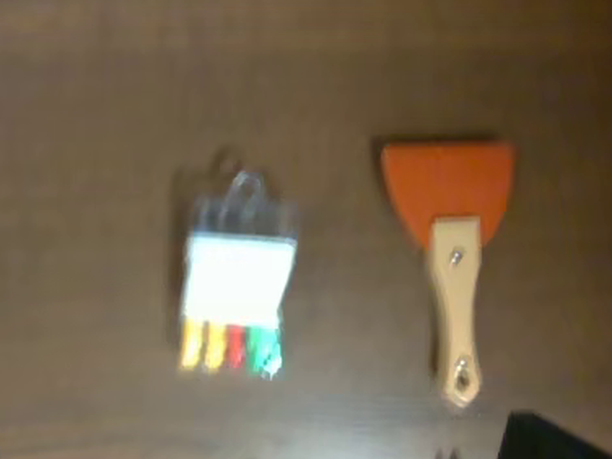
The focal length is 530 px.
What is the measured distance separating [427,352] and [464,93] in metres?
0.192

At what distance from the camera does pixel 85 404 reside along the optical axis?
0.328m

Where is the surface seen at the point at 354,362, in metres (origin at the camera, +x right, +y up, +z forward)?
(0.033, -0.093, 0.376)

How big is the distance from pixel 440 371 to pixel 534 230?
0.129m

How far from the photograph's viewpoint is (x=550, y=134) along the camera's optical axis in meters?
0.426

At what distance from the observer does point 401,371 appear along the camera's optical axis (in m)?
0.385

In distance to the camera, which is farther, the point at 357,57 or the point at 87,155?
the point at 357,57

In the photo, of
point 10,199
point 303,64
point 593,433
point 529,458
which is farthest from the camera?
point 593,433

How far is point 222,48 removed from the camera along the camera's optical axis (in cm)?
36.5

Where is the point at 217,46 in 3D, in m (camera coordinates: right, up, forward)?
(-0.062, 0.127, 0.365)

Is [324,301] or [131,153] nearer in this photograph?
[131,153]

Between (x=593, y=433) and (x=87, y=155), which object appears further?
(x=593, y=433)

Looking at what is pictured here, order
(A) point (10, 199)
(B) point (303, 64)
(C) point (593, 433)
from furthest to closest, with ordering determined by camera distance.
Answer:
(C) point (593, 433), (B) point (303, 64), (A) point (10, 199)

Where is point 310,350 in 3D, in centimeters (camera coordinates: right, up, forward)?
(0.2, -8.4, 36.9)

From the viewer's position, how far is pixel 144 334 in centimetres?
34.1

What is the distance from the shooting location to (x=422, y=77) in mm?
402

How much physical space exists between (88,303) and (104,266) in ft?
0.088

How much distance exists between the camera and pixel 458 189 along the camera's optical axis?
1.279 ft

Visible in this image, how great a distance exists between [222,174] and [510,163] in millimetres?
208

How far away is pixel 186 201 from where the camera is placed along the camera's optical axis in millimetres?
353

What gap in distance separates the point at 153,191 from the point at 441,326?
0.224m

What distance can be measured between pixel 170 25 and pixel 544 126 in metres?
0.288

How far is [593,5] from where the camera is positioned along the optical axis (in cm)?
44.2
